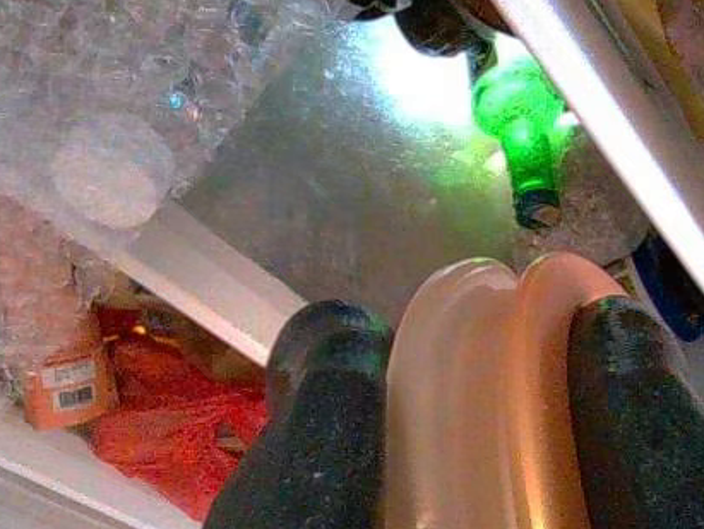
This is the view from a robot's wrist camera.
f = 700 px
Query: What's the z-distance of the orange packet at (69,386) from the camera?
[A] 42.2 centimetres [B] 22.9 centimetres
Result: A
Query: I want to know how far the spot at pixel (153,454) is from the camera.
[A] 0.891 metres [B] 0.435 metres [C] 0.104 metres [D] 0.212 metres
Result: B
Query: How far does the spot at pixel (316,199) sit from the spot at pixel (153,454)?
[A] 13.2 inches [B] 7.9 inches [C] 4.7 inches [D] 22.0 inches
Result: B
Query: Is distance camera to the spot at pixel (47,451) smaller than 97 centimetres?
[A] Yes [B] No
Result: A
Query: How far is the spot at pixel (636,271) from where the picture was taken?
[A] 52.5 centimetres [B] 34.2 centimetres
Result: A
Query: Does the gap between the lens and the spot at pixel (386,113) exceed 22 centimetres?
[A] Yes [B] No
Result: A
